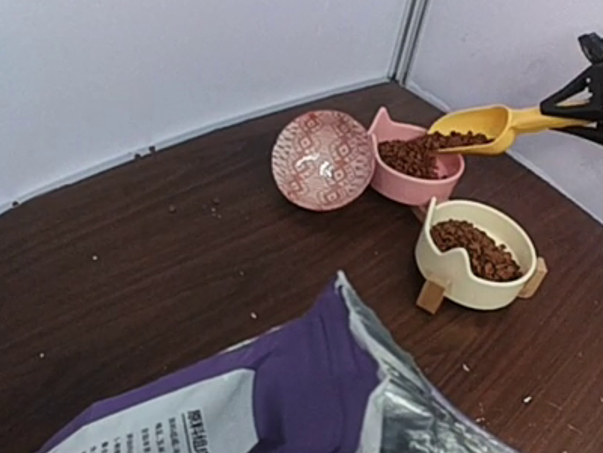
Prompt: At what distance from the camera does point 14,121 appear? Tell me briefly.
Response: Somewhere near 51.0 centimeters.

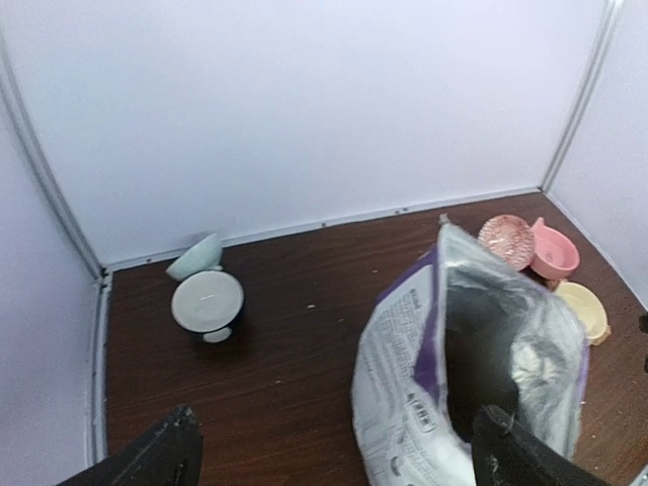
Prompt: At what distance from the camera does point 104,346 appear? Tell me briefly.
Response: Somewhere near 46.9 centimeters.

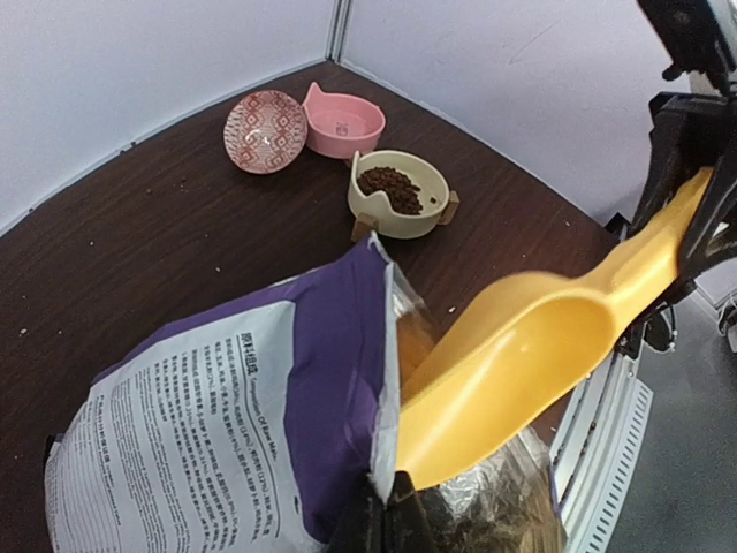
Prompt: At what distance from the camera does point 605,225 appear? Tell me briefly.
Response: Somewhere near 67.9 centimeters.

